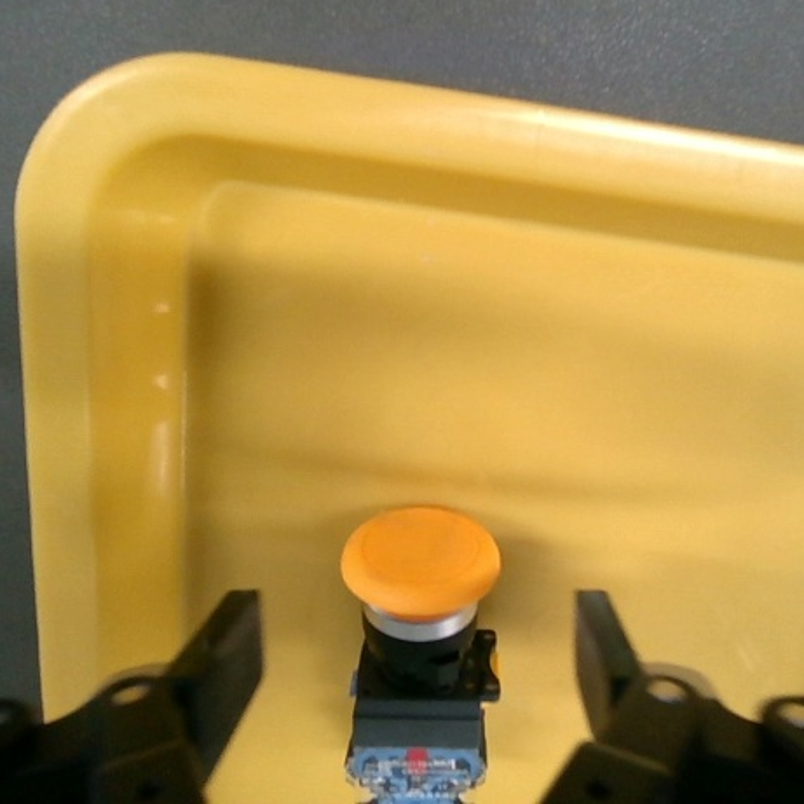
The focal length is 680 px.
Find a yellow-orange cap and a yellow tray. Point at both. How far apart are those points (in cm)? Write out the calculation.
Yellow-orange cap: pixel (422, 569), depth ≈ 15.8 cm
Yellow tray: pixel (114, 318), depth ≈ 14.3 cm
Gap across the image ≈ 8.7 cm
Depth gap = 15.8 − 14.3 = 1.5 cm
Straight-line distance = √(gap across the image² + depth gap²) = √(8.7² + 1.5²) = 8.8 cm
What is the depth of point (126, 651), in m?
0.168
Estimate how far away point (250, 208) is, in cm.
15.8
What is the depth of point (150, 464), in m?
0.163
